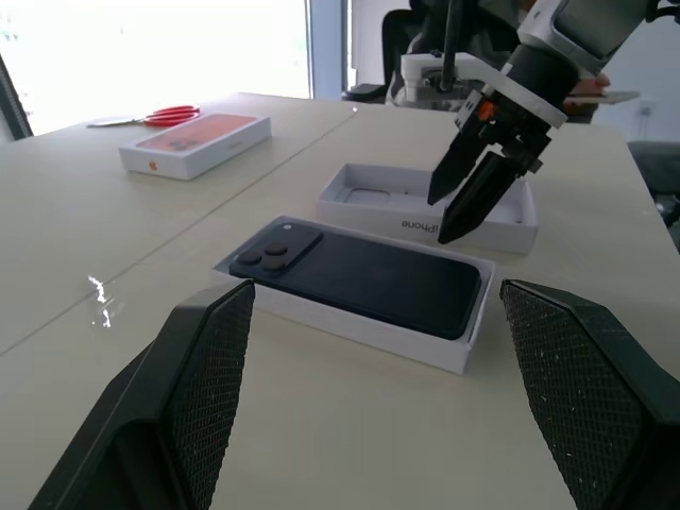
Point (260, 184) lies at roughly 443 mm from the camera.
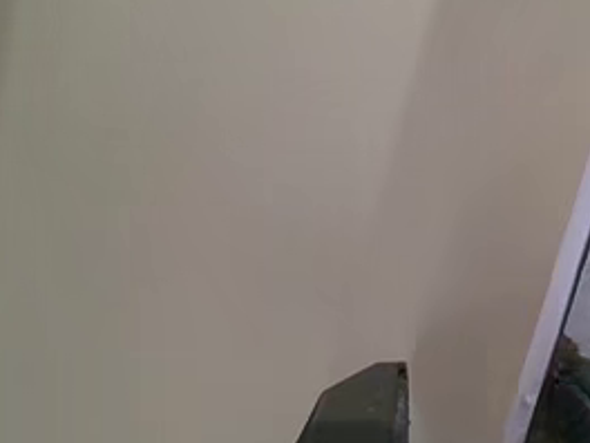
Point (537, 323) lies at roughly 103 mm from the camera.
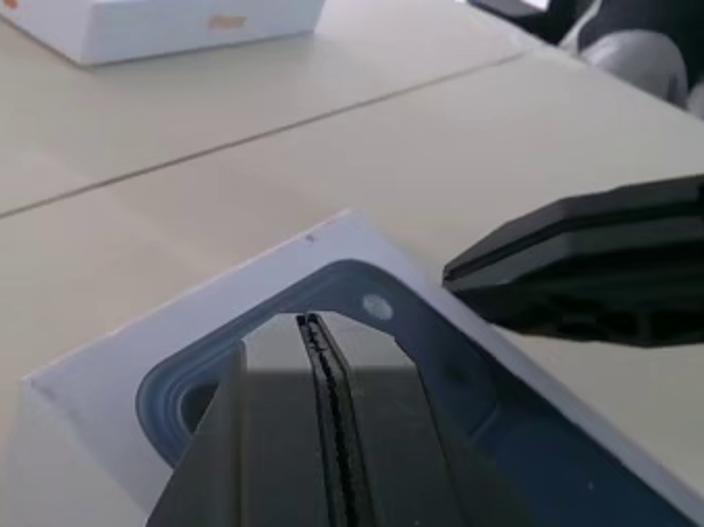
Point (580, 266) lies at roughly 176 mm from the camera.
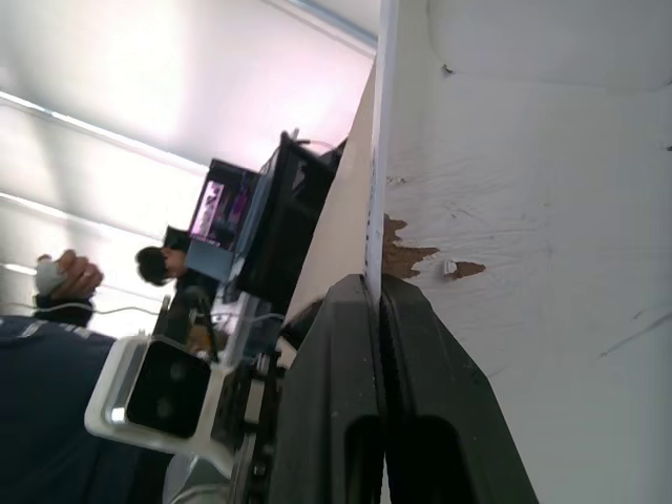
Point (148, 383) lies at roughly 192 mm from the camera.
